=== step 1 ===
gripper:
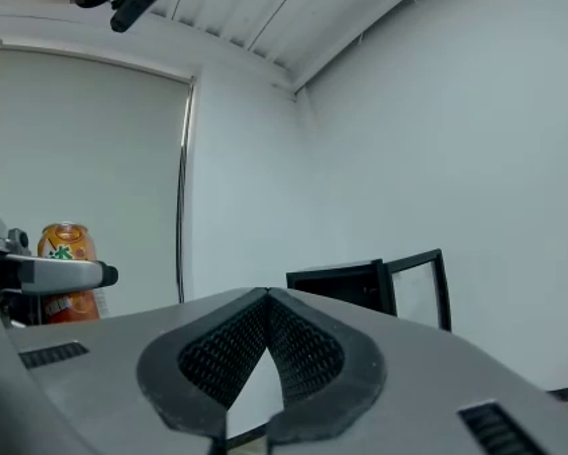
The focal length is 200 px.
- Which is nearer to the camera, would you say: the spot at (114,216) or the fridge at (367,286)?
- the fridge at (367,286)
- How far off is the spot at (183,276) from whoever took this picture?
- 1.116 m
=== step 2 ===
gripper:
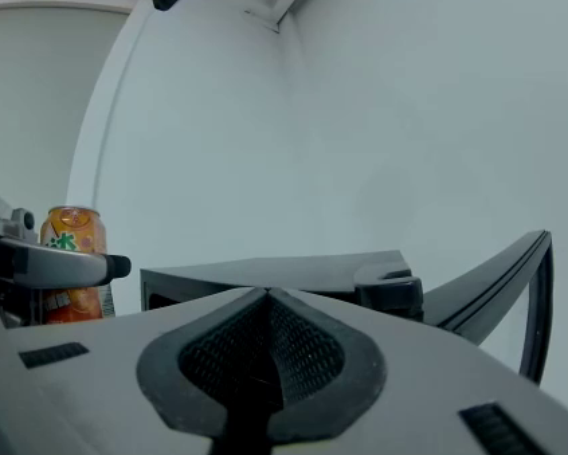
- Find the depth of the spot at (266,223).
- 0.930 m
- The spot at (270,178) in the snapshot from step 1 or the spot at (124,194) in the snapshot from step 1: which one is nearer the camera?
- the spot at (124,194) in the snapshot from step 1
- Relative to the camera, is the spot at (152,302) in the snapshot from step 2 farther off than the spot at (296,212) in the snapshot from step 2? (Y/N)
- N
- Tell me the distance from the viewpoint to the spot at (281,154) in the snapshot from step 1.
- 1.554 m
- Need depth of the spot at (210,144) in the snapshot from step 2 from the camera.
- 0.800 m
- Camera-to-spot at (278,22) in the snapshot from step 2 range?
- 1.098 m
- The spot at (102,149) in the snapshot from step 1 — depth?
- 0.924 m
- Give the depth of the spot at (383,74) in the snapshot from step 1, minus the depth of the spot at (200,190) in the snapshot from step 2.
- 0.410 m
